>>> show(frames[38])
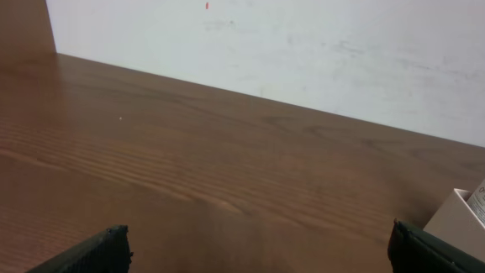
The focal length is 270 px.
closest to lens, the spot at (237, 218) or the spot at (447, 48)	The spot at (237, 218)
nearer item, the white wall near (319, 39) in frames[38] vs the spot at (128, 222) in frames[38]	The spot at (128, 222) in frames[38]
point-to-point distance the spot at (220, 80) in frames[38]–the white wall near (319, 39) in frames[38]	22.8 centimeters
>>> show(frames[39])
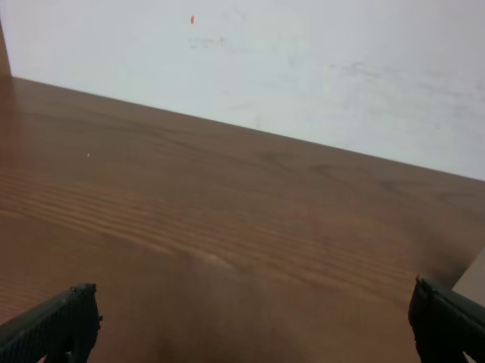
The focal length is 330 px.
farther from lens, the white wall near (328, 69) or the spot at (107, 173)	The white wall near (328, 69)
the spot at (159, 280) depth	29.8 centimeters
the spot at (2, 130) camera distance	47.6 centimeters
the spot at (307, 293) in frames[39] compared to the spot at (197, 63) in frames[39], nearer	The spot at (307, 293) in frames[39]
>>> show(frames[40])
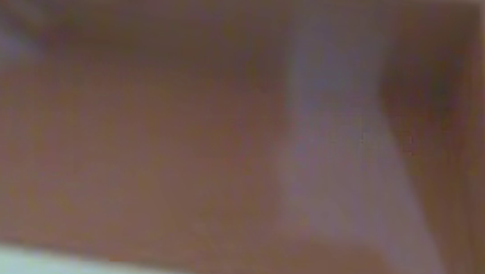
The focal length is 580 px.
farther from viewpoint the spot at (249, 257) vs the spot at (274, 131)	The spot at (274, 131)
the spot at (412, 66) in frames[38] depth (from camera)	52.7 centimeters
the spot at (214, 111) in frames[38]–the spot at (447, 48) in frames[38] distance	45.9 centimeters
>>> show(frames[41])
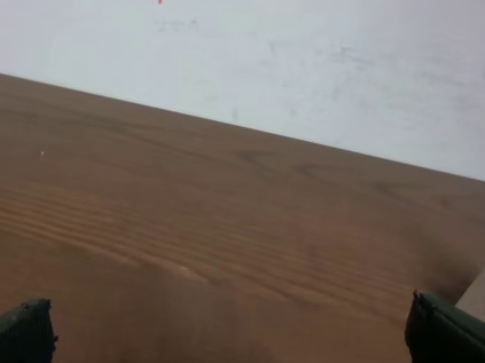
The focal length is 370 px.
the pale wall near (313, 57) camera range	55.4 centimeters
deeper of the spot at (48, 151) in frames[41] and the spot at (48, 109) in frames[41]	The spot at (48, 109) in frames[41]
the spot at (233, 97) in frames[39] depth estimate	59.6 centimeters
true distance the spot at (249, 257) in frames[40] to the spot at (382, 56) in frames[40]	7.2 centimeters
